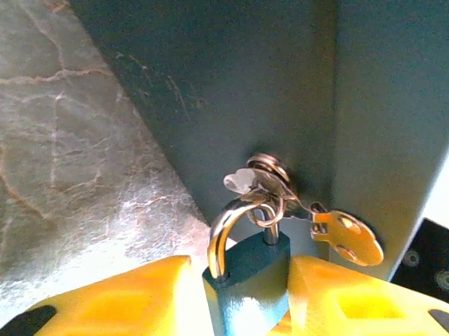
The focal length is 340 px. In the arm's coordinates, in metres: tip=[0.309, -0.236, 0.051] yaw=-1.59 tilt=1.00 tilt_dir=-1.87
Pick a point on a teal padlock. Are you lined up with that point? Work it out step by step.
Teal padlock: at (249, 292)
Spot straight below the gripper: (136, 209)
Gap right in the picture ≈ -0.005 m, after correcting for the viewing angle (in raw pixels, the point is right of the landing spot)
Gap up in the picture ≈ 0.003 m
Picture right, in the arm's axes = (cos(yaw), sin(yaw)) = (cos(-1.59), sin(-1.59)) = (-0.019, -1.000)
Picture up, in the arm's axes = (-sin(yaw), cos(yaw)) = (1.000, -0.019)
Move = gap right × picture right + gap up × picture up = -0.005 × (-0.019, -1.000) + 0.003 × (1.000, -0.019) = (0.003, 0.005) m
New position = tip + move = (0.309, -0.236) + (0.003, 0.005) = (0.312, -0.231) m
Length of the move = √(0.003² + 0.005²) = 0.006 m
Lined up (within 0.02 m)? 0.006 < 0.02, so yes
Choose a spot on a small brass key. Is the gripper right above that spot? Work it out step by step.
Small brass key: at (349, 237)
Spot straight below the gripper: (136, 209)
Gap right in the picture ≈ 0.015 m
Gap up in the picture ≈ 0.015 m, after correcting for the viewing angle (in raw pixels, the point is below the landing spot)
Picture right, in the arm's axes = (cos(yaw), sin(yaw)) = (cos(-1.59), sin(-1.59)) = (-0.019, -1.000)
Picture up, in the arm's axes = (-sin(yaw), cos(yaw)) = (1.000, -0.019)
Move = gap right × picture right + gap up × picture up = 0.015 × (-0.019, -1.000) + 0.015 × (1.000, -0.019) = (0.015, -0.015) m
New position = tip + move = (0.309, -0.236) + (0.015, -0.015) = (0.324, -0.251) m
Length of the move = √(0.015² + (-0.015)²) = 0.021 m
Lined up (within 0.02 m)? 0.021 ≥ 0.02, so no
